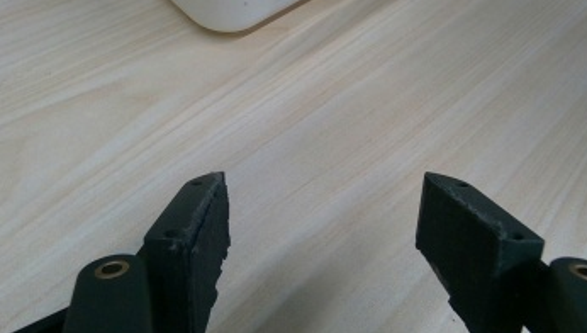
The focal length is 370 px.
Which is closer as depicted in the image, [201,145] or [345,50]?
[201,145]

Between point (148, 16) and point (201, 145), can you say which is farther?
point (148, 16)

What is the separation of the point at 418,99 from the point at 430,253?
0.11 meters

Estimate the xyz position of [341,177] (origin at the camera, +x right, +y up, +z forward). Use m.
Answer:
(0.021, -0.005, 0.158)

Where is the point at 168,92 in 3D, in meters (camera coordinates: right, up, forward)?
(-0.057, 0.034, 0.170)

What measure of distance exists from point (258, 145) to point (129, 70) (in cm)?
7.3

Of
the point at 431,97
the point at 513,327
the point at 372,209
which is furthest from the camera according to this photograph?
the point at 431,97

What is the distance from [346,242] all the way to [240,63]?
0.331 feet

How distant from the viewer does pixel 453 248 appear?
0.273 feet

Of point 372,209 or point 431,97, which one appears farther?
point 431,97

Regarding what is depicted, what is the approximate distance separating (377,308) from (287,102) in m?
0.10

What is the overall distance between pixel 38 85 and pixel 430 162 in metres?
0.18

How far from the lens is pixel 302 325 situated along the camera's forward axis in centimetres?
12.8

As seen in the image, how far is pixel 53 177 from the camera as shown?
5.68 inches

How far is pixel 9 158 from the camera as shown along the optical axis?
146 mm

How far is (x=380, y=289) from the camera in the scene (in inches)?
5.37

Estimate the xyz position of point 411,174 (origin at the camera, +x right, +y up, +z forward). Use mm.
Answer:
(52, -3, 162)

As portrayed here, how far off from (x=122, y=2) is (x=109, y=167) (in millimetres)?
100

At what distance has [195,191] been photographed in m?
0.09

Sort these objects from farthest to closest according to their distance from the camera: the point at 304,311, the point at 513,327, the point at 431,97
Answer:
the point at 431,97 → the point at 304,311 → the point at 513,327

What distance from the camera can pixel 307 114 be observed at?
172mm

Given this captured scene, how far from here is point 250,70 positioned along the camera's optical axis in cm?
18.2

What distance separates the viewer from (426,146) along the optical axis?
0.17 meters
